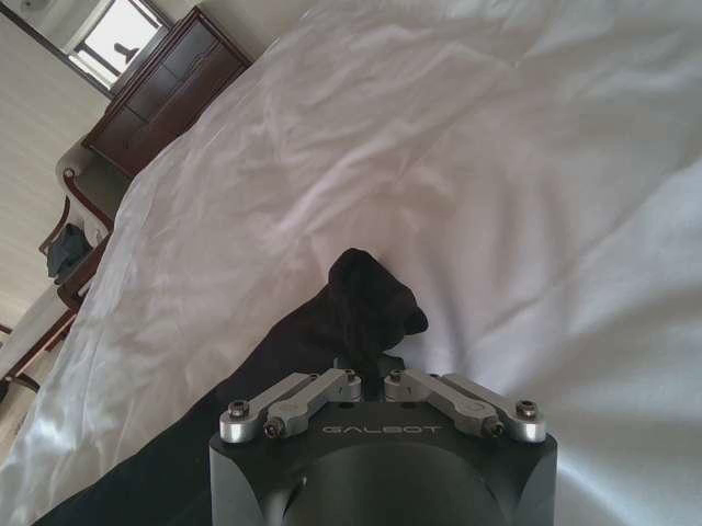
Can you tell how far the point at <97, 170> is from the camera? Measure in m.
roughly 2.944 meters
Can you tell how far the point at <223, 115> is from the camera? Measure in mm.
roughly 1119 millimeters
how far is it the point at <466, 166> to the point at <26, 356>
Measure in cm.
roughly 390.0 centimeters
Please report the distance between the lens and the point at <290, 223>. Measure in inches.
roughly 19.7 inches
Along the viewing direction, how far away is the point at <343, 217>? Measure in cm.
roughly 42.8 centimeters
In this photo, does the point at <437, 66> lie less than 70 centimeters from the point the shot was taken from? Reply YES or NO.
YES
